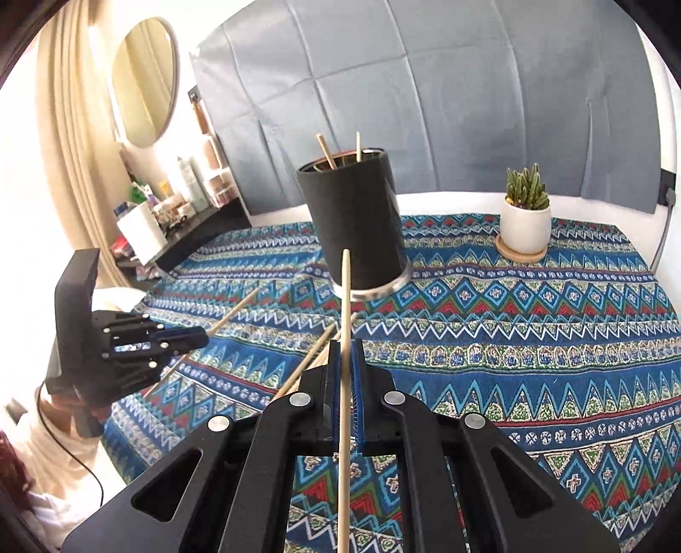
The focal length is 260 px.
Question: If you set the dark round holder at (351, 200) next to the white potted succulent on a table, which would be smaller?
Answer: The white potted succulent

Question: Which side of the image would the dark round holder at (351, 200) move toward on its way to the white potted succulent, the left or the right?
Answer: Right

